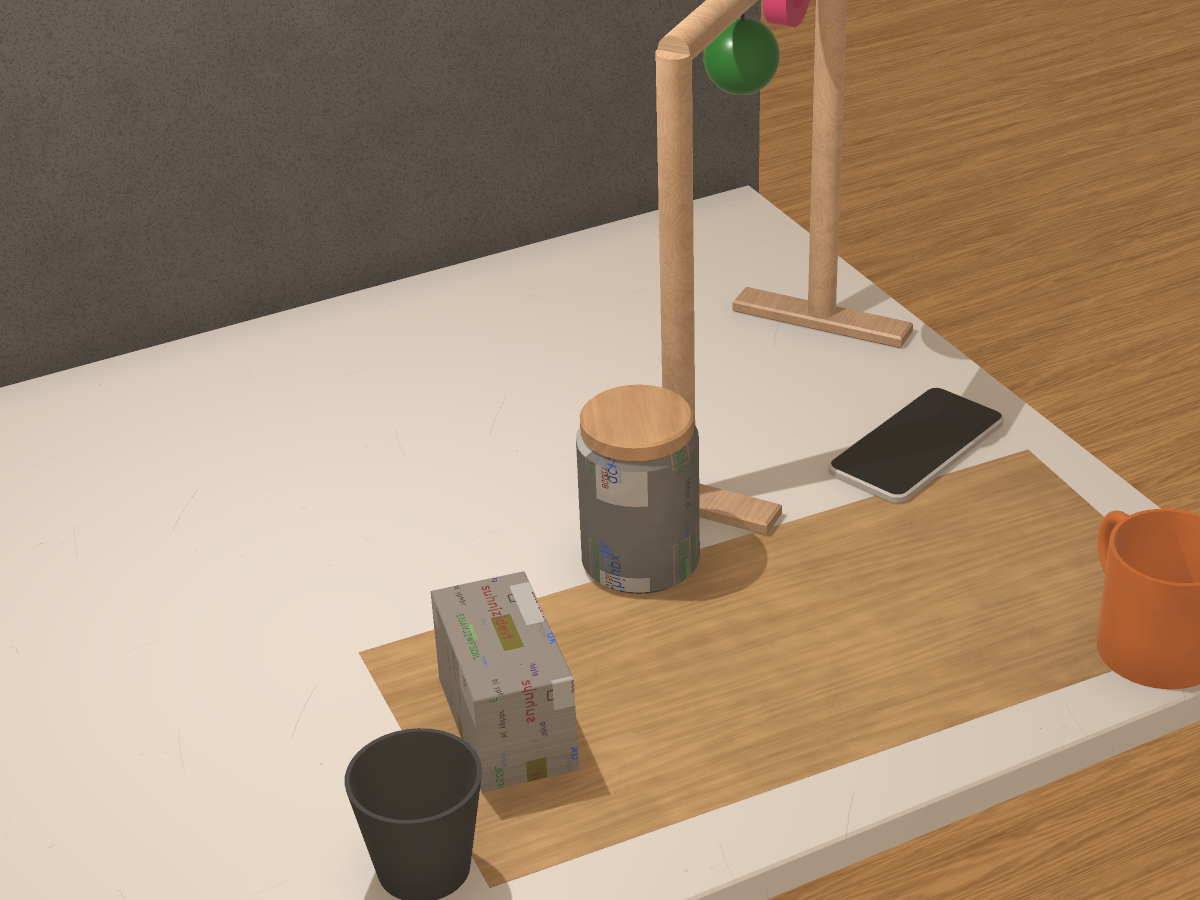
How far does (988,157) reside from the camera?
12.586ft

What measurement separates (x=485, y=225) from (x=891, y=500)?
53.6 cm

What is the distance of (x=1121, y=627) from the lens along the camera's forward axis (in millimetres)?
1427

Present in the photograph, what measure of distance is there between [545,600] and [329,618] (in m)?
0.159

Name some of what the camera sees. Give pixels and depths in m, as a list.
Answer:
- box [505,680]: 1.341 m
- phone [915,445]: 1.674 m

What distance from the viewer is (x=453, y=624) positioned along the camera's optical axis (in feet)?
4.561

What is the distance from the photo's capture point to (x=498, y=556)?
158.4 cm

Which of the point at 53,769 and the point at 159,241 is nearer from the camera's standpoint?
the point at 53,769

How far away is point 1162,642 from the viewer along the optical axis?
1.412 metres

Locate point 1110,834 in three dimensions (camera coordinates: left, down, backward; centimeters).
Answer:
(-59.0, 44.5, -240.4)

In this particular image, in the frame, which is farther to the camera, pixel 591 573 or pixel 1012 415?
pixel 1012 415

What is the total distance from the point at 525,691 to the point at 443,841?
0.121 m

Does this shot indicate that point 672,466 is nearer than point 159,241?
Yes

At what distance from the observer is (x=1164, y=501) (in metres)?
2.935

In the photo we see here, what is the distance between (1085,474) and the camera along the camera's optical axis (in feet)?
5.404

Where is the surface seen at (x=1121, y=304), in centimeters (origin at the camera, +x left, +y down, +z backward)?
(-84.9, -23.7, -338.5)

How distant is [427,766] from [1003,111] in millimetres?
2947

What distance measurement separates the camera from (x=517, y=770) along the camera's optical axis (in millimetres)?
1369
